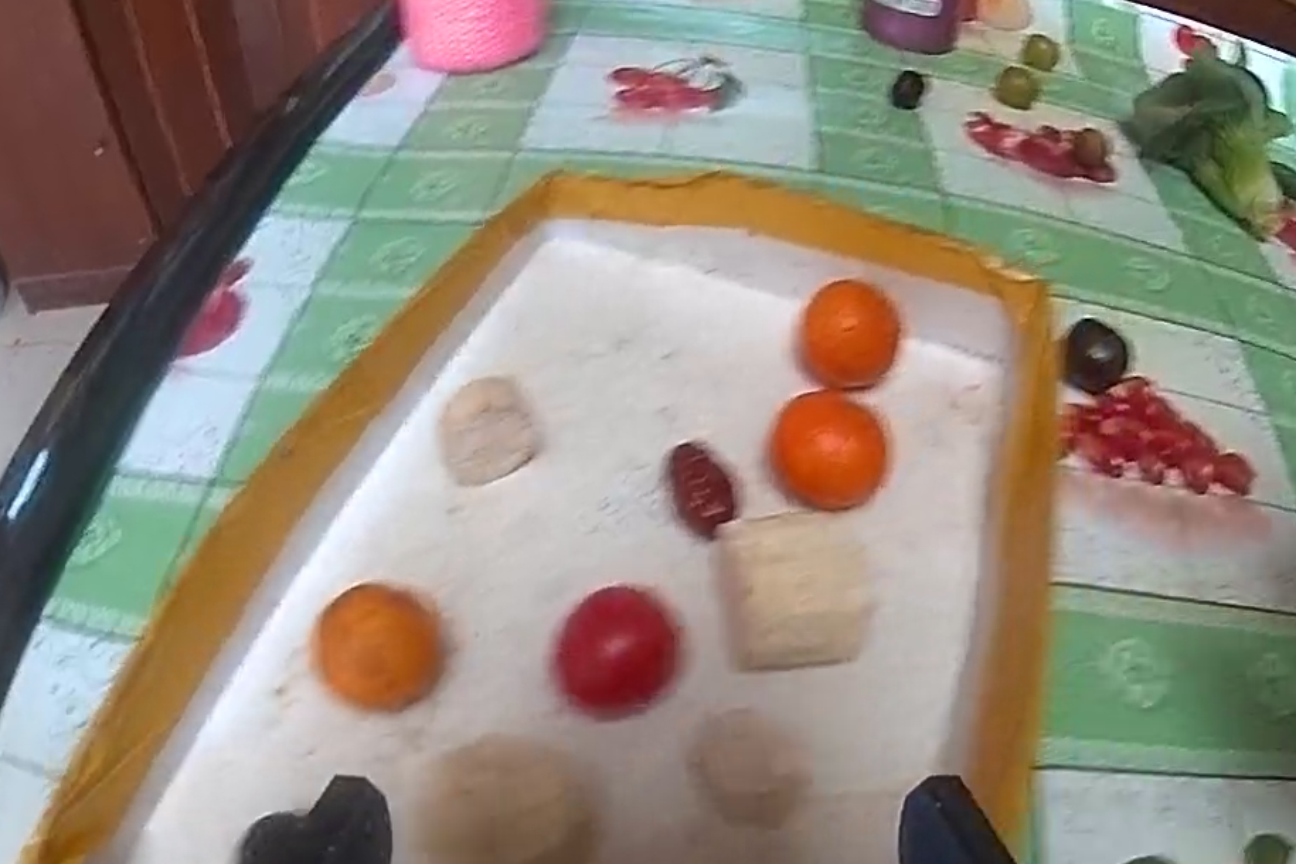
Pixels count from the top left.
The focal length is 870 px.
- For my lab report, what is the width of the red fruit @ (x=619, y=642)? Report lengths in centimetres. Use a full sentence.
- The physical width of the red fruit @ (x=619, y=642) comes out to 3.1 cm.
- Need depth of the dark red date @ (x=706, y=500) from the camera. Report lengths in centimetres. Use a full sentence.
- The range from the camera to the dark red date @ (x=706, y=500) is 24.0 cm.
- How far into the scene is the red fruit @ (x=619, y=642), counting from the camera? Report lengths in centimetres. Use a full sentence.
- From the lens, the red fruit @ (x=619, y=642) is about 20.1 cm away.
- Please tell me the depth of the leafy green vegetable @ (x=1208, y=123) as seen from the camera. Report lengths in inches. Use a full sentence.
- From where the picture was taken, the leafy green vegetable @ (x=1208, y=123) is about 14.2 in away.
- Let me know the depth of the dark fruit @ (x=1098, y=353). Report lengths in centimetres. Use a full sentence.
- The dark fruit @ (x=1098, y=353) is at a depth of 27.2 cm.
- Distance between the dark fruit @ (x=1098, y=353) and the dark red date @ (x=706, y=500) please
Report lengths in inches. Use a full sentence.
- The distance separating the dark fruit @ (x=1098, y=353) and the dark red date @ (x=706, y=500) is roughly 6.2 in.
